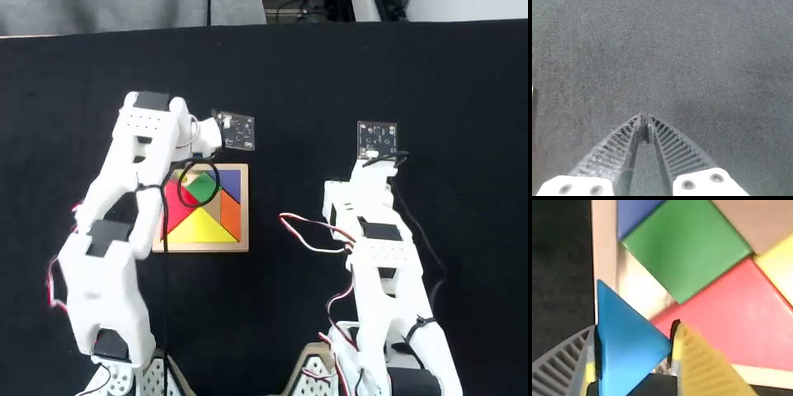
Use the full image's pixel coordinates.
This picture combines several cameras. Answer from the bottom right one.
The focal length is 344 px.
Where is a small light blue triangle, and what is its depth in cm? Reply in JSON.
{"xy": [621, 347], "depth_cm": 11.4}
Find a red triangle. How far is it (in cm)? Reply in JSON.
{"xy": [741, 318], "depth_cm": 14.5}
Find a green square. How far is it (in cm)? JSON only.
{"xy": [688, 242], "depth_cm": 13.6}
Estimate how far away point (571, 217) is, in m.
0.147
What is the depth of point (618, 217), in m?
0.138
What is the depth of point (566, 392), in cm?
9.3
